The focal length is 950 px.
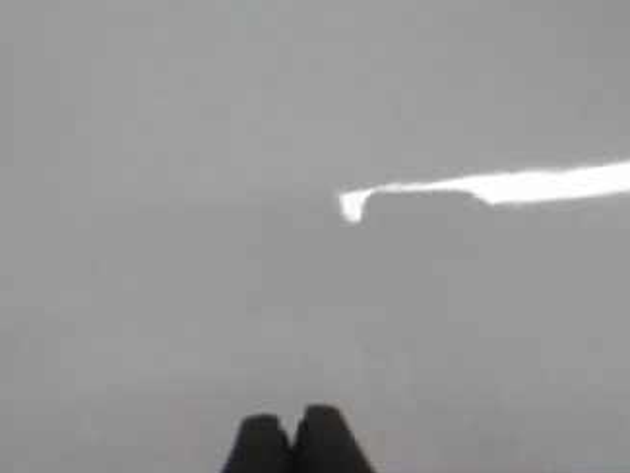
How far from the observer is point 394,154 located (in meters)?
0.295

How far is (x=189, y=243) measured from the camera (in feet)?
1.007

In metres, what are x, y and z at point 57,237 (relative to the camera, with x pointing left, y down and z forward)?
(0.085, 0.000, 0.313)

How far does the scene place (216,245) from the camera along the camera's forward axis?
1.003 feet

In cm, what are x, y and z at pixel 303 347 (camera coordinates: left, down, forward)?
(0.4, 3.6, 30.5)

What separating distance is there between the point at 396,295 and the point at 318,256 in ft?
0.090

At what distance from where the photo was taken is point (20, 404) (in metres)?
0.319

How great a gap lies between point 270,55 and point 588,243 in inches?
4.48

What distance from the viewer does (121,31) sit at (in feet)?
0.998

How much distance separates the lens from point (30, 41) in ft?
1.014

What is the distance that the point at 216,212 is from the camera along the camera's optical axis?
1.000 ft

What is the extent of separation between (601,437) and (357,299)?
86mm

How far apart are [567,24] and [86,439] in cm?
20.3

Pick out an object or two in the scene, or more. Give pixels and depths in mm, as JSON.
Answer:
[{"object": "whiteboard", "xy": [252, 68], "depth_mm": 299}]

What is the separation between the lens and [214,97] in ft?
0.989
